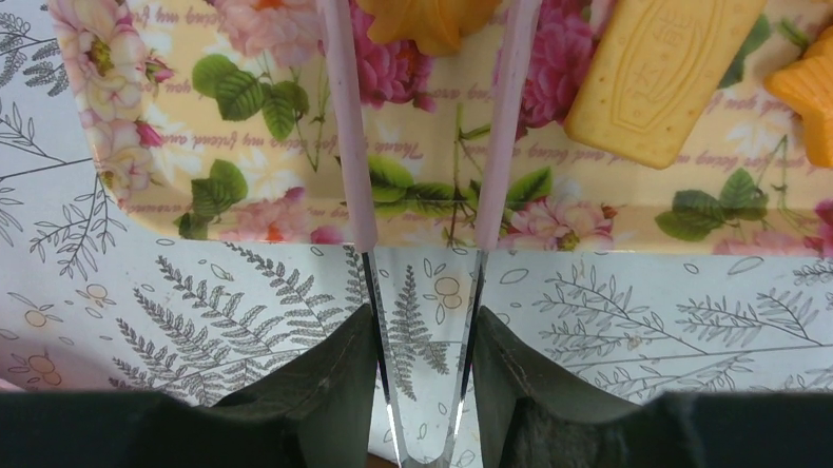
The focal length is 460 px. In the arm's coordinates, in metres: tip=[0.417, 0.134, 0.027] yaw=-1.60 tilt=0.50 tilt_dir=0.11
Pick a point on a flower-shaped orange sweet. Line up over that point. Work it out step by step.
Flower-shaped orange sweet: at (427, 21)
Where the gripper would land: (429, 286)
Gap right in the image ≈ 0.001 m
Gap up in the image ≈ 0.086 m
Image right, in the arm's axes = (cos(yaw), sin(yaw)) = (cos(-1.60), sin(-1.60)) = (-0.029, -1.000)
Image up, in the arm's axes = (-sin(yaw), cos(yaw)) = (1.000, -0.029)
Move = gap right · image right + gap up · image up = 0.001 · (-0.029, -1.000) + 0.086 · (1.000, -0.029) = (0.086, -0.003) m
New position = tip + move = (0.417, 0.134) + (0.086, -0.003) = (0.503, 0.131) m
Length of the move = √(0.086² + (-0.003)²) = 0.086 m
Lined up before the move (within 0.02 m)? 0.086 ≥ 0.02, so no
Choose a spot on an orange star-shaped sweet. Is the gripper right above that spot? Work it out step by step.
Orange star-shaped sweet: at (821, 84)
Where the gripper would land: (429, 286)
Gap right in the image ≈ 0.106 m
Gap up in the image ≈ 0.070 m
Image right, in the arm's axes = (cos(yaw), sin(yaw)) = (cos(-1.60), sin(-1.60)) = (-0.029, -1.000)
Image up, in the arm's axes = (-sin(yaw), cos(yaw)) = (1.000, -0.029)
Move = gap right · image right + gap up · image up = 0.106 · (-0.029, -1.000) + 0.070 · (1.000, -0.029) = (0.067, -0.108) m
New position = tip + move = (0.417, 0.134) + (0.067, -0.108) = (0.484, 0.026) m
Length of the move = √(0.067² + (-0.108)²) = 0.127 m
Lined up (within 0.02 m)? 0.127 ≥ 0.02, so no
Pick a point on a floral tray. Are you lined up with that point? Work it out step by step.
Floral tray: at (197, 73)
Where the gripper would land: (429, 286)
Gap right in the image ≈ -0.071 m
Gap up in the image ≈ 0.074 m
Image right, in the arm's axes = (cos(yaw), sin(yaw)) = (cos(-1.60), sin(-1.60)) = (-0.029, -1.000)
Image up, in the arm's axes = (-sin(yaw), cos(yaw)) = (1.000, -0.029)
Move = gap right · image right + gap up · image up = -0.071 · (-0.029, -1.000) + 0.074 · (1.000, -0.029) = (0.076, 0.069) m
New position = tip + move = (0.417, 0.134) + (0.076, 0.069) = (0.493, 0.203) m
Length of the move = √(0.076² + 0.069²) = 0.103 m
Lined up (within 0.02 m)? 0.103 ≥ 0.02, so no
